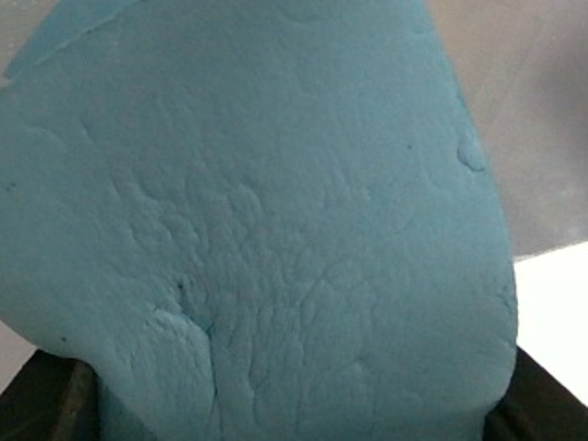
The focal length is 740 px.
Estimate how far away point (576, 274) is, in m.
0.216
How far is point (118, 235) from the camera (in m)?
0.078
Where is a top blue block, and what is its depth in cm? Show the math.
Position in the image: (231, 251)
Endpoints: (66, 355), (475, 134)
Span in pixels = sqrt((475 - 66)^2 + (355 - 134)^2) = 465 px
True span ≈ 4.9 cm
Distance from the camera = focal length * true span / span in pixels = 740 * 4.9 / 465 = 7.8 cm
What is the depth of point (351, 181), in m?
0.077
